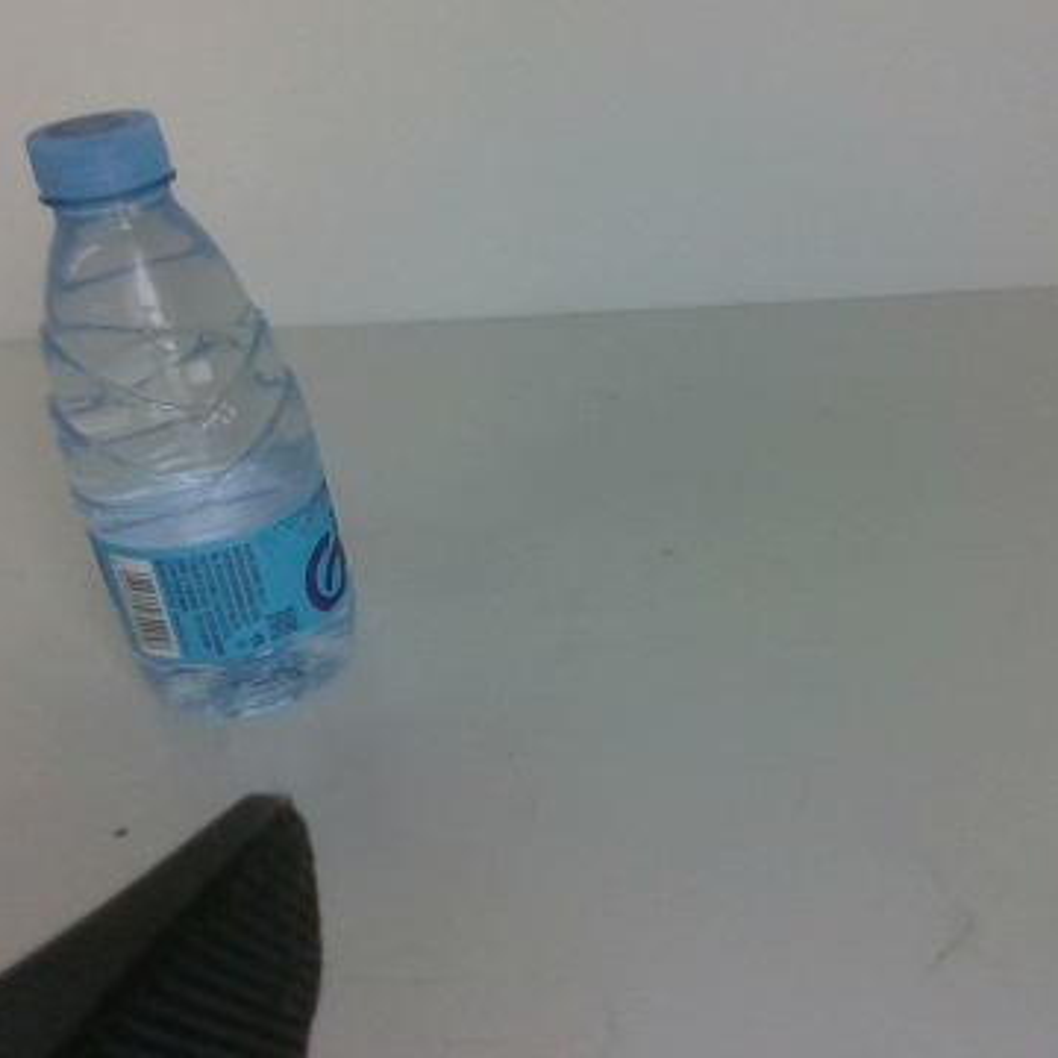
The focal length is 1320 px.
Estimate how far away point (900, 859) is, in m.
0.319
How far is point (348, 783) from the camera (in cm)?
35.9
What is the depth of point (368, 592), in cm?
44.5
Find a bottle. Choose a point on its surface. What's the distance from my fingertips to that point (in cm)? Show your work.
Where the fingertips would meet: pixel (712, 894), depth ~ 11.9 cm
Bottle: pixel (174, 398), depth ~ 33.7 cm
Ahead = object depth - fingertip depth = 33.7 - 11.9 = 21.8 cm
Right of the fingertips ~ -12.3 cm
Down from the fingertips ~ -6.7 cm
Total distance = sqrt(ahead**2 + right**2 + down**2) = sqrt(21.8**2 + (-12.3)**2 + (-6.7)**2) = 25.9 cm
